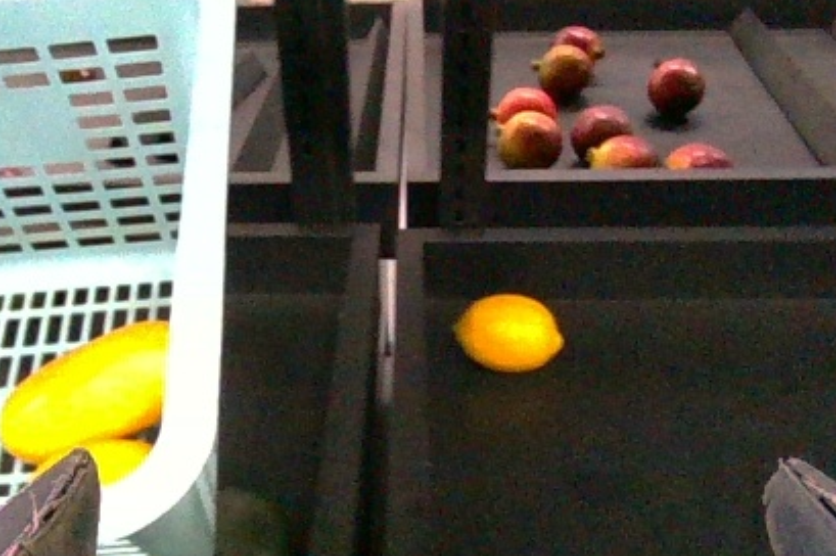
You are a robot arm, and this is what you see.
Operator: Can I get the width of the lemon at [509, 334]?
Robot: 9.6 cm
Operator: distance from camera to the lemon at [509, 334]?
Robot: 71.2 cm
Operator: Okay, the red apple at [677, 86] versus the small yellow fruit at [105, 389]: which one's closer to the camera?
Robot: the small yellow fruit
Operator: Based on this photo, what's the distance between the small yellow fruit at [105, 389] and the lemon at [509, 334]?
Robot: 39.1 cm
